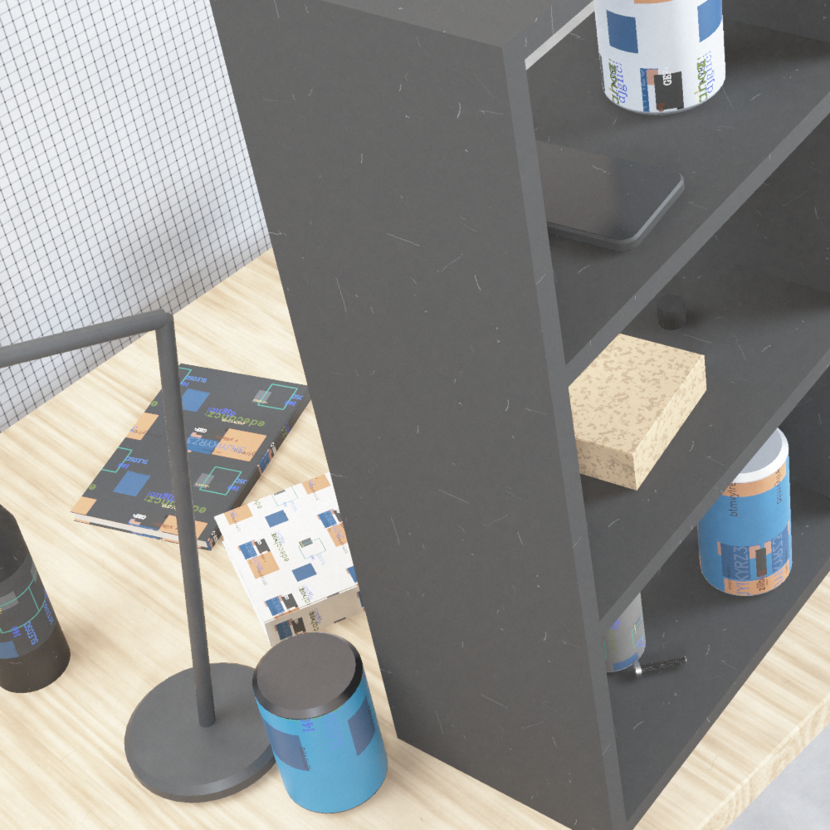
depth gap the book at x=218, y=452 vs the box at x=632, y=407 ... 38 centimeters
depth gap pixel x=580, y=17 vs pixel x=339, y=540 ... 209 centimeters
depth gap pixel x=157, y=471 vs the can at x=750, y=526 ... 26 centimeters
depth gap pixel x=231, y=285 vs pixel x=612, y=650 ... 45 centimeters
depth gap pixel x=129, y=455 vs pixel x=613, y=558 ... 45 centimeters
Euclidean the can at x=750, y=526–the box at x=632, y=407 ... 17 centimeters
